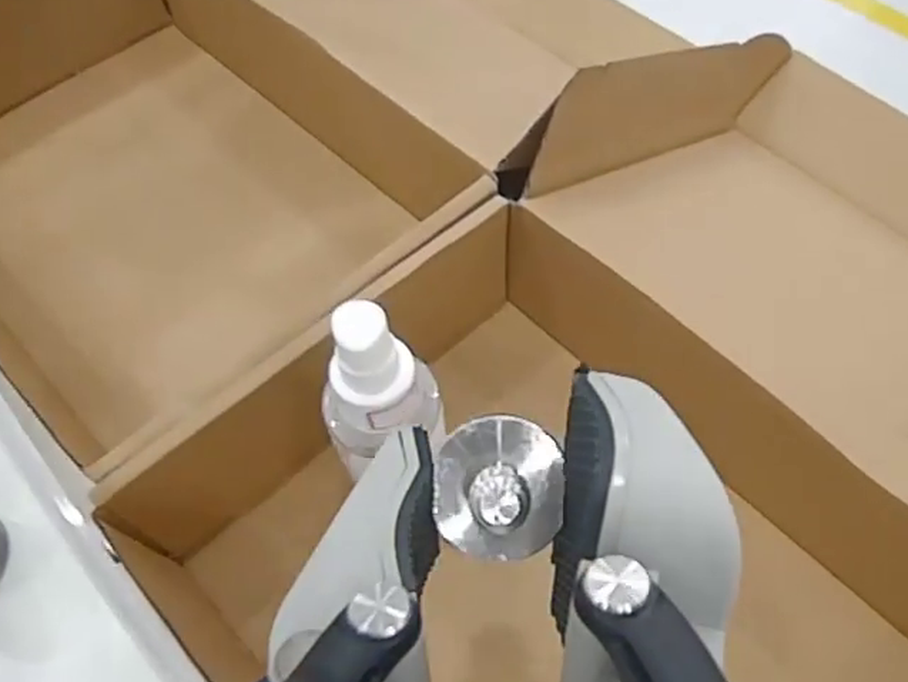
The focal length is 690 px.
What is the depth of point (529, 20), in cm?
50.3
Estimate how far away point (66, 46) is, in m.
0.423
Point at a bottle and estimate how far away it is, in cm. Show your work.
Pixel: (375, 394)
Edges: (322, 403), (423, 362)
Span in pixels = √((423 - 322)² + (403 - 362)²) = 109 px
Physical span ≈ 3.4 cm
Depth = focal length × physical span / span in pixels = 690 × 3.4 / 109 = 21.5 cm
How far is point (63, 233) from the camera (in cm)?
37.8
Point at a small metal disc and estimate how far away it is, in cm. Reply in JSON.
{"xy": [496, 507], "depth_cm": 12.6}
